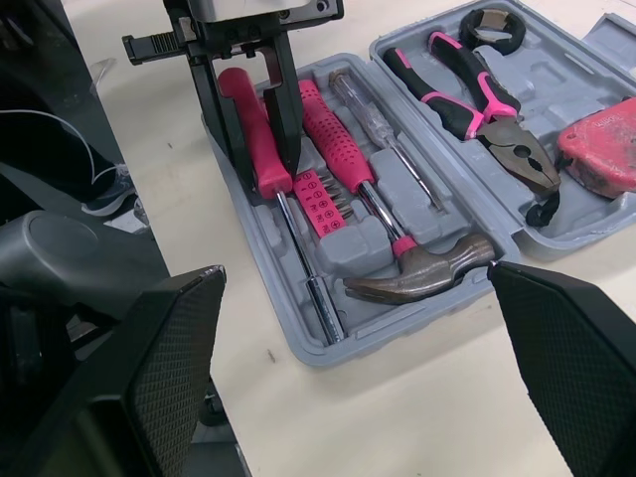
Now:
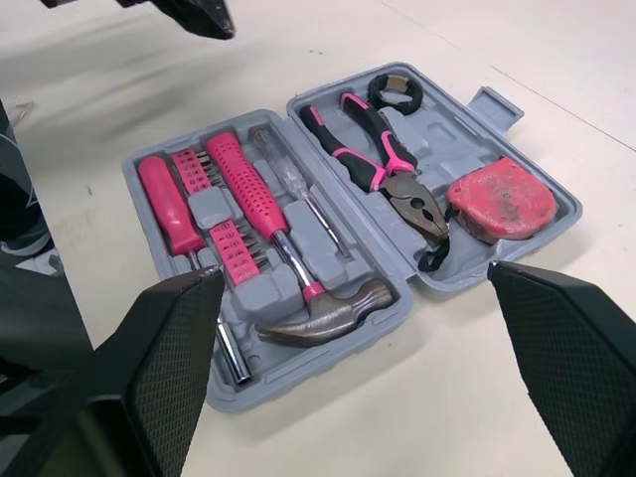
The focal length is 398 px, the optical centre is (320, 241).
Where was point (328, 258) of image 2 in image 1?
[420, 211]
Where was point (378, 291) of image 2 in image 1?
[478, 246]
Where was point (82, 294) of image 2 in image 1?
[167, 243]
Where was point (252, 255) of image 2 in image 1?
[337, 206]
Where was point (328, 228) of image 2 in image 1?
[419, 178]
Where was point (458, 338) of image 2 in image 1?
hidden
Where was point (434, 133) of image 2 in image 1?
[539, 74]
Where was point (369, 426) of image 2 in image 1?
[468, 391]
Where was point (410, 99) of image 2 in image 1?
[510, 36]
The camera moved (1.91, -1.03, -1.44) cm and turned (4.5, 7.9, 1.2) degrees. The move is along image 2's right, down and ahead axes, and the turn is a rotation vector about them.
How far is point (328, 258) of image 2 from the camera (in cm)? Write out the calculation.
In image 1: (420, 211)
Lens distortion: small
With the camera's turn undone = (420, 211) rotated by (-4.5, -7.9, -1.2) degrees = (363, 241)
Disparity in x = 363 − 328 = 35 px
Pixels from centre = 363 − 320 = 43 px
Depth = (focal length × move right − pixels from centre × move ahead) / disparity = (398 × 1.91 − 43 × (-1.44)) / 35 = (760.18 − (-61.92)) / 35 = 822.1 / 35 = 23.5 cm
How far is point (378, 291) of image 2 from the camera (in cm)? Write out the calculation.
In image 1: (478, 246)
Lens distortion: small
With the camera's turn undone = (478, 246) rotated by (-4.5, -7.9, -1.2) degrees = (418, 274)
Disparity in x = 418 − 378 = 40 px
Pixels from centre = 418 − 320 = 98 px
Depth = (focal length × move right − pixels from centre × move ahead) / disparity = (398 × 1.91 − 98 × (-1.44)) / 40 = (760.18 − (-141.12)) / 40 = 901.3 / 40 = 22.5 cm
